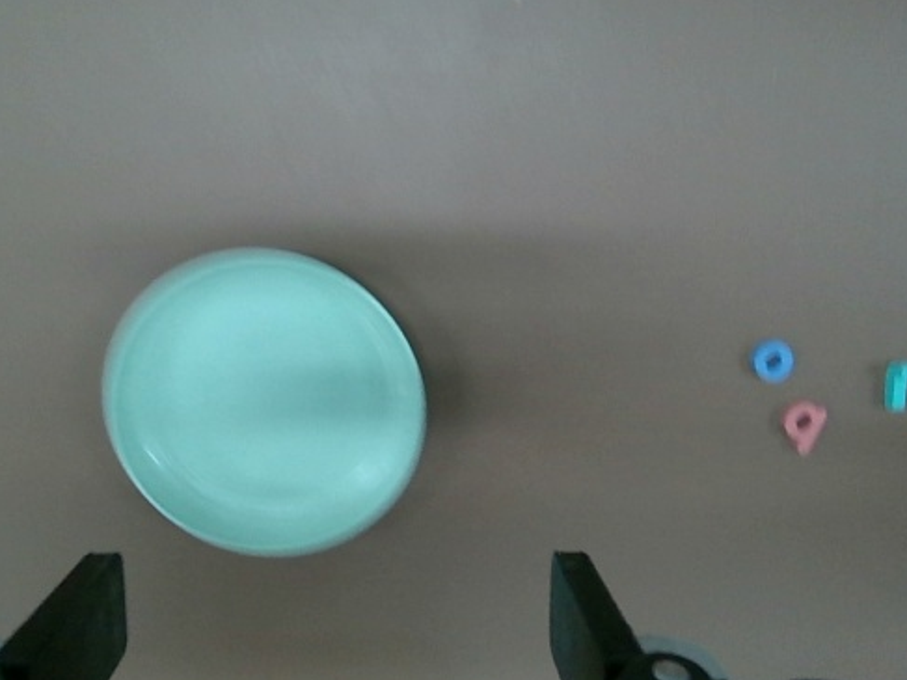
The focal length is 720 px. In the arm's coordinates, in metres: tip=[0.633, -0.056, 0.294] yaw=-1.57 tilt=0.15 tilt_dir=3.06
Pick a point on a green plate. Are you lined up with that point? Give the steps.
Green plate: at (265, 394)
Spot straight below the gripper: (374, 278)
Offset right in the image ~ -0.073 m
Offset up in the image ~ -0.073 m
Image right, in the arm's axes = (cos(yaw), sin(yaw)) = (cos(-1.57), sin(-1.57)) = (0.001, -1.000)
Image up, in the arm's axes = (-sin(yaw), cos(yaw)) = (1.000, 0.001)
Move = offset right * image right + offset up * image up = -0.073 * (0.001, -1.000) + (-0.073) * (1.000, 0.001) = (-0.073, 0.073) m
Goal = tip + move = (0.633, -0.056) + (-0.073, 0.073) = (0.560, 0.017) m
Distance to move = sqrt((-0.073)**2 + 0.073**2) = 0.103 m
Lined up (within 0.02 m)? 0.103 >= 0.02, so no
